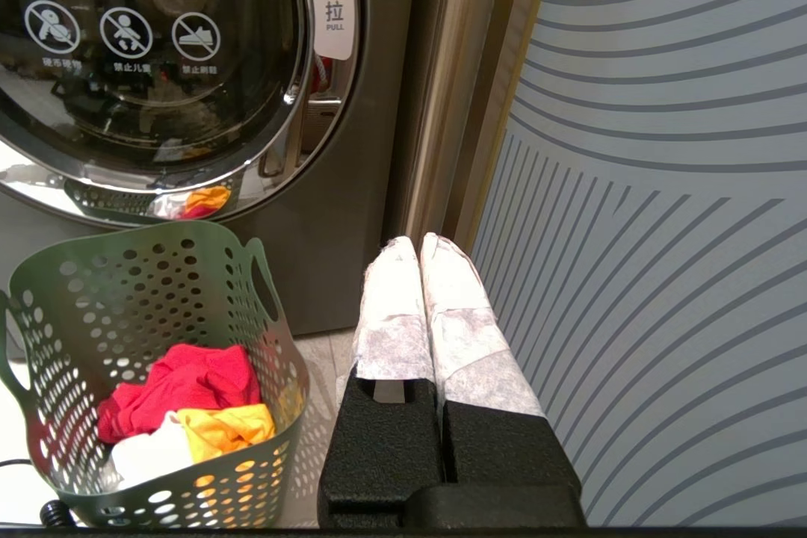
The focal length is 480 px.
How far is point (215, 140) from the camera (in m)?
0.648
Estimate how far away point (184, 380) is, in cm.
66.9
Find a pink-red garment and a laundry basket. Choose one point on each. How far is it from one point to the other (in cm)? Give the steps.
Pink-red garment: pixel (202, 378), depth: about 66.6 cm
Laundry basket: pixel (128, 292), depth: about 71.3 cm
Difference in the image plane: about 17.3 cm
Depth difference = 71.3 - 66.6 = 4.7 cm
Total distance = sqrt(difference in the image plane^2 + depth difference^2) = sqrt(17.3^2 + 4.7^2) = 17.9 cm
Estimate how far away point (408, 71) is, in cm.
67.7
